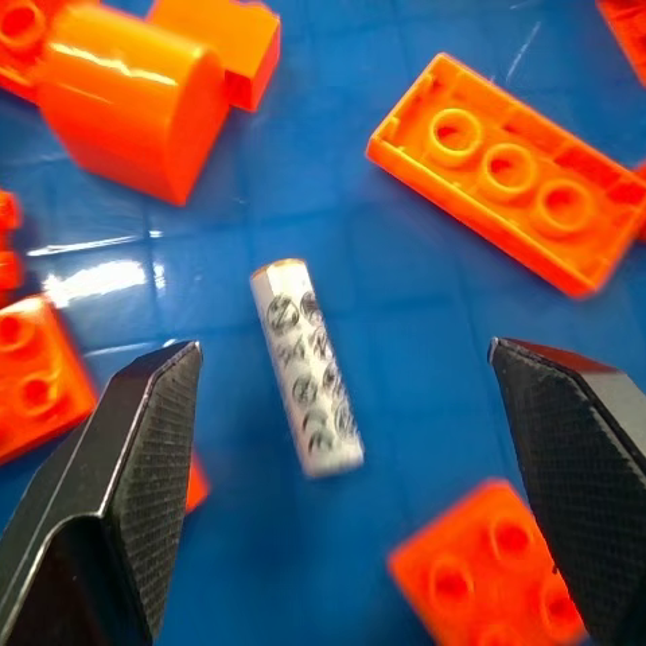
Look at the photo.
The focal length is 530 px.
How far into the scene is the battery, counting from the camera? Answer in a sentence. Answer: Along the camera's viewing axis, the battery is 11.8 centimeters out.
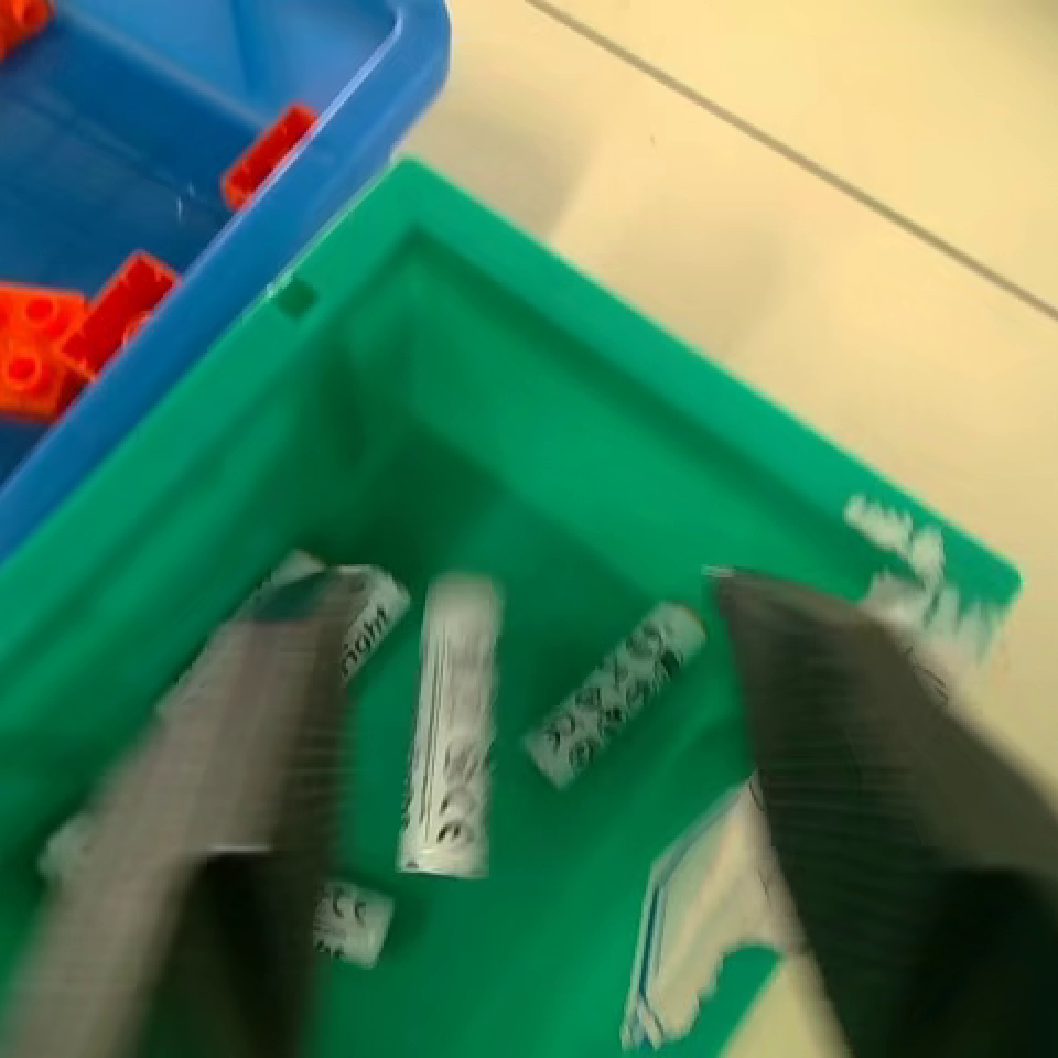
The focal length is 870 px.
How far into the scene is the batteries, counting from the camera? Answer in a sentence. Answer: Along the camera's viewing axis, the batteries is 16.8 centimeters out.
